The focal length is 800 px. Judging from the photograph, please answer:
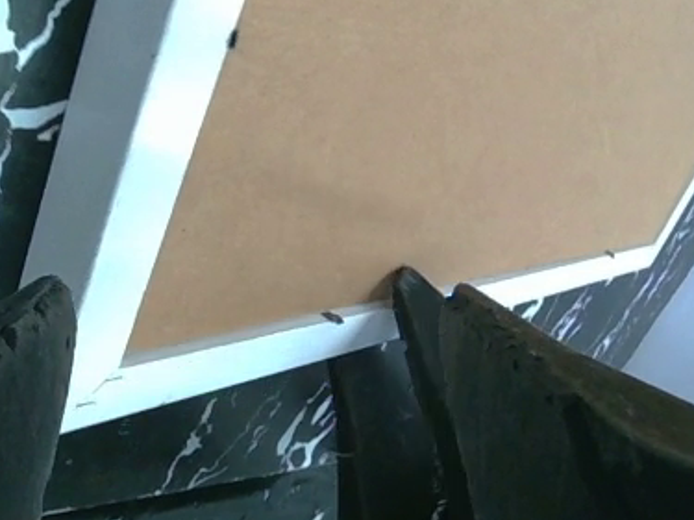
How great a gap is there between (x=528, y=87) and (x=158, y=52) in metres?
0.173

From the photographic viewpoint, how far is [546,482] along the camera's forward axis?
0.317 feet

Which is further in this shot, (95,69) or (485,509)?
(95,69)

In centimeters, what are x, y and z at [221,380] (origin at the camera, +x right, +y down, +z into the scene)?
(-3.9, 3.6, 24.5)

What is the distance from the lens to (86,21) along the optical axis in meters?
0.166

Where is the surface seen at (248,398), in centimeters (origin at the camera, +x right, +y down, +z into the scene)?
(-3.8, 5.2, 30.9)

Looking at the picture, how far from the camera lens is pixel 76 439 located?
9.72 inches

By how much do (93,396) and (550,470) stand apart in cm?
14.1

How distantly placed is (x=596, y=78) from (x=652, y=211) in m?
0.186

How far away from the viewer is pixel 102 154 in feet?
0.559

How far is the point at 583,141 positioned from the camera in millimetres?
363

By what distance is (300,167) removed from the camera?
0.736 ft

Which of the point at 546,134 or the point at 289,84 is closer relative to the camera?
the point at 289,84

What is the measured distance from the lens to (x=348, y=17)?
0.207 m

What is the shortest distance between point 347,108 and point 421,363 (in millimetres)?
92

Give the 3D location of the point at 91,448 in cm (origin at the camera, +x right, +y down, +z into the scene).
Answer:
(-8.2, 6.0, 25.5)

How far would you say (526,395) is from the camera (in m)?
0.102

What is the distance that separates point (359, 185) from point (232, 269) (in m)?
0.051

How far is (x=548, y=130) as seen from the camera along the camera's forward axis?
33.0cm

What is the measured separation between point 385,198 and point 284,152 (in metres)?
0.060

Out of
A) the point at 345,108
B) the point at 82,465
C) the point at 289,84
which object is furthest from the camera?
the point at 82,465

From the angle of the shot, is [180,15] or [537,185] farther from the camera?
[537,185]

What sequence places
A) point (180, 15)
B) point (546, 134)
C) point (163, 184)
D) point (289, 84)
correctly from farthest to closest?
point (546, 134)
point (289, 84)
point (163, 184)
point (180, 15)
